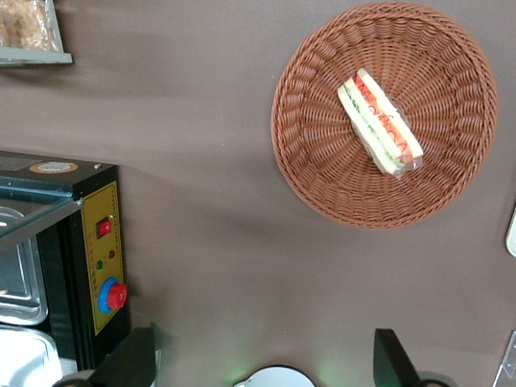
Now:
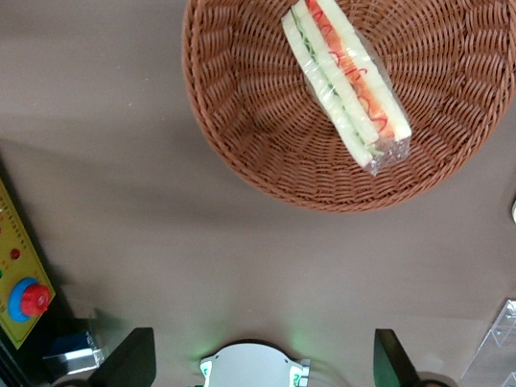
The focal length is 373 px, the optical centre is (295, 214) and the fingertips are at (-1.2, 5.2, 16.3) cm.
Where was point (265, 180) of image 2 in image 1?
[316, 199]
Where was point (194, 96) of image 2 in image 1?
[275, 133]
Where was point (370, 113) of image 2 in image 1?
[396, 141]
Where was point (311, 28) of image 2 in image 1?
[356, 93]
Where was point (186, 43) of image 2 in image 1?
[277, 99]
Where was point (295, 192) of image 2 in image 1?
[337, 210]
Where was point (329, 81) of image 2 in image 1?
[368, 123]
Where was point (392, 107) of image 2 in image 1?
[410, 136]
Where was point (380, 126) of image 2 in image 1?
[402, 147]
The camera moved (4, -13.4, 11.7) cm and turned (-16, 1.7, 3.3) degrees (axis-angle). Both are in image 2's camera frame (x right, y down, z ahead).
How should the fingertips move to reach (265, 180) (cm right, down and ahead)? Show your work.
Same point in image 1: (316, 199)
Lens distortion: small
Corrected for the turn = (316, 199) rotated by (16, -1.7, -3.3) degrees = (302, 90)
Disparity in y = 90 − 180 = -90 px
Pixels from centre = 90 − 214 = -124 px
Depth = (focal length × move down − pixels from centre × move ahead) / disparity = (373 × (-13.4) − (-124) × 11.7) / (-90) = (-4998.2 − (-1450.8)) / (-90) = -3547.4 / (-90) = 39.4 cm
Right of the camera = (x − centre x) × depth / focal length = (265 − 295) × 39.4 / 373 = -3.2 cm
Down from the camera = (y − centre y) × depth / focal length = (180 − 214) × 39.4 / 373 = -3.6 cm
From the fingertips = (right, down, depth) − fingertips = (-3.2, -3.6, 39.4) − (-1.2, 5.2, 16.3) = (-2.0, -8.8, 23.1) cm
Between the fingers? no
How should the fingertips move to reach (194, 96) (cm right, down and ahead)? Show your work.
Same point in image 1: (275, 133)
Lens distortion: small
Corrected for the turn = (275, 133) rotated by (16, -1.7, -3.3) degrees = (253, 15)
Disparity in y = 15 − 96 = -81 px
Pixels from centre = 15 − 214 = -199 px
Depth = (focal length × move down − pixels from centre × move ahead) / disparity = (373 × (-13.4) − (-199) × 11.7) / (-81) = (-4998.2 − (-2328.3)) / (-81) = -2669.9 / (-81) = 33.0 cm
Right of the camera = (x − centre x) × depth / focal length = (194 − 295) × 33.0 / 373 = -8.9 cm
Down from the camera = (y − centre y) × depth / focal length = (96 − 214) × 33.0 / 373 = -10.4 cm
From the fingertips = (right, down, depth) − fingertips = (-8.9, -10.4, 33.0) − (-1.2, 5.2, 16.3) = (-7.7, -15.6, 16.7) cm
Between the fingers? no
